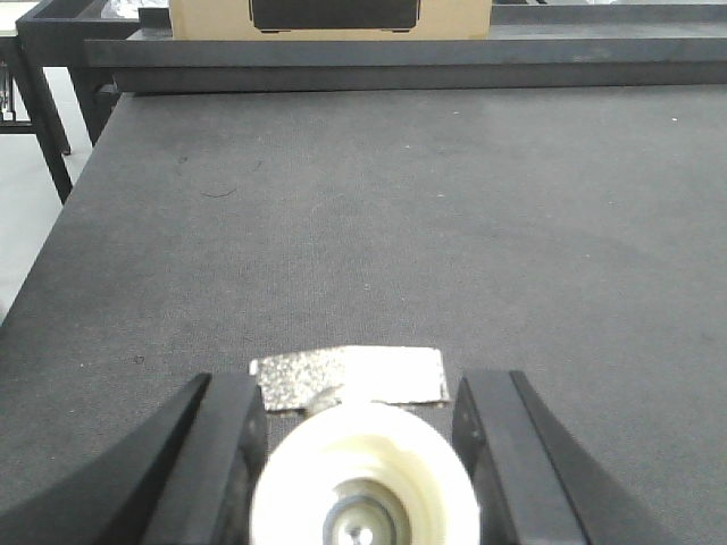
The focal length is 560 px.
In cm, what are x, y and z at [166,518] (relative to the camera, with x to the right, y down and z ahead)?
(-2.4, 3.5, 7.4)

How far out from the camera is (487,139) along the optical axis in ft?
2.433

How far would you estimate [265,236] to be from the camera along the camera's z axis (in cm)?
57.7

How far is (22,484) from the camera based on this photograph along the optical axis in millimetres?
360

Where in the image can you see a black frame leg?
[44,124]

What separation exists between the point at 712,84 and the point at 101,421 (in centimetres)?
96.3

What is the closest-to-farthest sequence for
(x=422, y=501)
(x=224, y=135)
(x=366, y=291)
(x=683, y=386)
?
(x=422, y=501) → (x=683, y=386) → (x=366, y=291) → (x=224, y=135)

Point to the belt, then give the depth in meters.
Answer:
(398, 226), 0.591 meters

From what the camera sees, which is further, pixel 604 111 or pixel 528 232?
pixel 604 111

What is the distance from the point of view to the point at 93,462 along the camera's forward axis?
82mm

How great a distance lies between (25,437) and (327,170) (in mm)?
417

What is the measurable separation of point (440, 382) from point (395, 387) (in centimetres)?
1.1

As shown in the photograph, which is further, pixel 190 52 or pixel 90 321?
pixel 190 52

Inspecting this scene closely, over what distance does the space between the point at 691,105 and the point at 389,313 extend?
63.3 cm

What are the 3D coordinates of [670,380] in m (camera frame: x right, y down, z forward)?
(0.246, 0.102, 0.434)

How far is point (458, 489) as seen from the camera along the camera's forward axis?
88 mm

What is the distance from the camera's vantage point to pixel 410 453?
94 mm

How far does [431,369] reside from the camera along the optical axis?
0.124m

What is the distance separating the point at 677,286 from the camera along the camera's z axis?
522 millimetres
